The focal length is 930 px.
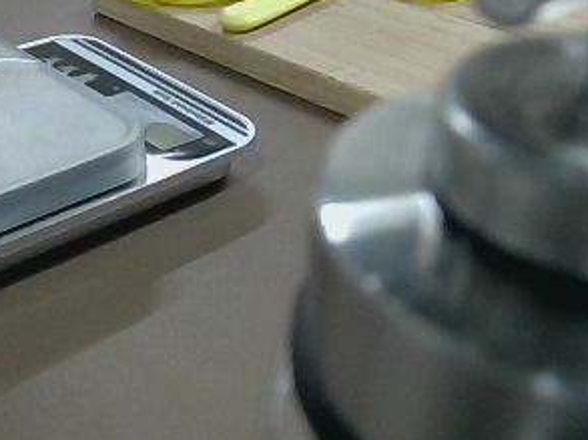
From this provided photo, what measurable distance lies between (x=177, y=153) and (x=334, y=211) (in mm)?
231

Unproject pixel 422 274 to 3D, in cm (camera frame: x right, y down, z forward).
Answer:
(1.8, 0.8, 12.9)

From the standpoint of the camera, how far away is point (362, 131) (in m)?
0.213

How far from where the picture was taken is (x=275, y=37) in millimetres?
488

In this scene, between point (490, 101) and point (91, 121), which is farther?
point (91, 121)

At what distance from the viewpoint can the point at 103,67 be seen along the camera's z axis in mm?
443

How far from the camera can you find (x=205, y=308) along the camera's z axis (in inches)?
12.78

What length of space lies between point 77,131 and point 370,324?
247 mm

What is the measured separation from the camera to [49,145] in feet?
1.131

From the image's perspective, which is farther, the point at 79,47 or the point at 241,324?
the point at 79,47

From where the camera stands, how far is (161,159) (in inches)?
14.56

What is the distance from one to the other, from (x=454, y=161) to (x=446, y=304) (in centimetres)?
1.9

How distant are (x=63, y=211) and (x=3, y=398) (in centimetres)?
7.9

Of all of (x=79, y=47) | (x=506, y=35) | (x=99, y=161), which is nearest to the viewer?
(x=99, y=161)

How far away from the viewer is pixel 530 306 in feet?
0.395

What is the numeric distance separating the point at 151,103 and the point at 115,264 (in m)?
0.093

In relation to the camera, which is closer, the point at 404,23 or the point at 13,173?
the point at 13,173

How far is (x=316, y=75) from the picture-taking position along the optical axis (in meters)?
0.454

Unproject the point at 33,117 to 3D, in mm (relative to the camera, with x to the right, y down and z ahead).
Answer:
(-100, -39, 362)

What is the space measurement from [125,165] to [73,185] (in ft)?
0.073

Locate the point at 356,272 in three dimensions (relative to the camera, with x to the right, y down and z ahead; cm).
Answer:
(0.9, 0.8, 13.3)

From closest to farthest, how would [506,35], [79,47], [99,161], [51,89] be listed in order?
[99,161], [51,89], [79,47], [506,35]

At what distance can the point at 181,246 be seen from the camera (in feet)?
1.171
